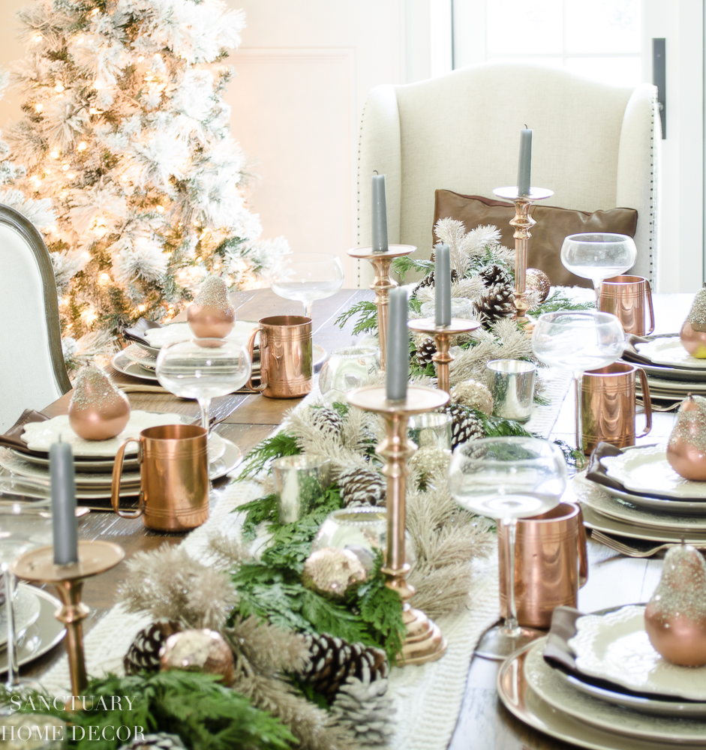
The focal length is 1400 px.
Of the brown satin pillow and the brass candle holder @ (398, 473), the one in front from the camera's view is the brass candle holder.
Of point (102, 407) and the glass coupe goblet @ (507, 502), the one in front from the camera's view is the glass coupe goblet @ (507, 502).
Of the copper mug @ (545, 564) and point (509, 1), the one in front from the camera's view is the copper mug @ (545, 564).
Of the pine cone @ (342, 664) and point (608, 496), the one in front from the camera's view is the pine cone @ (342, 664).
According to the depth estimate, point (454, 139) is 3.66 m from the camera.
